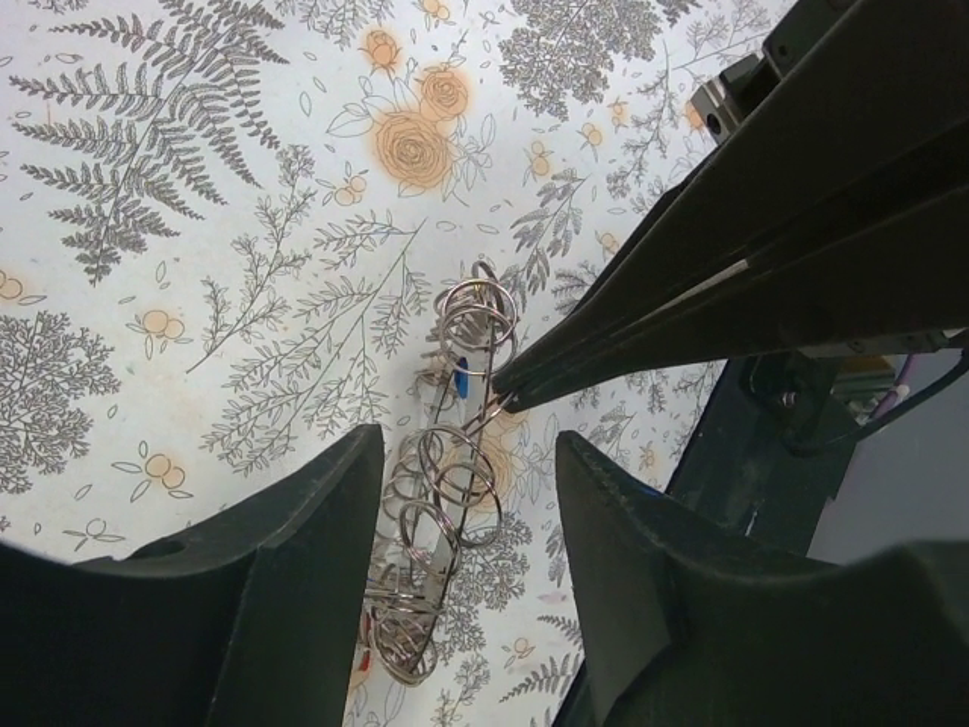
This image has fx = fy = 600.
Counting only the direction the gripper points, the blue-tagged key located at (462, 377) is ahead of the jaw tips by 10.7 cm.
